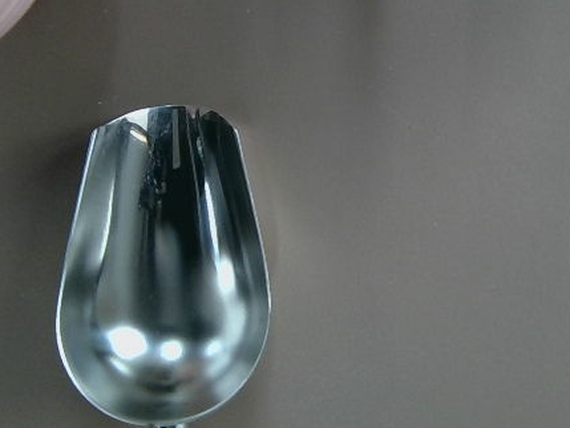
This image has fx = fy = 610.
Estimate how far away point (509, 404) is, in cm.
33.5
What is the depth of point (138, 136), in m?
0.302
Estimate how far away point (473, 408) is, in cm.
33.3
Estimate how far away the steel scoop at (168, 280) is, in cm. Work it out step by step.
Real size ≈ 15.1 cm
Edges: (144, 425), (197, 107)
Size in the image = √((197 - 144)² + (425 - 107)²) = 322 px
Depth = focal length · real size / size in the image = 610 · 15.1 / 322 = 28.6 cm
